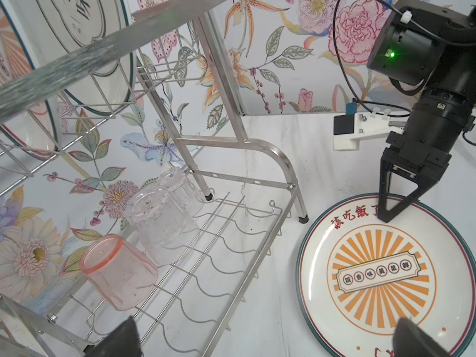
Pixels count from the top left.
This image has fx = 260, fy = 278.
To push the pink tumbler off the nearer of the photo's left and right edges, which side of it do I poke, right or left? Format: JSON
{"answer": "right"}
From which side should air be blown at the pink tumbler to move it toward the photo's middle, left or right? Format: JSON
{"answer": "left"}
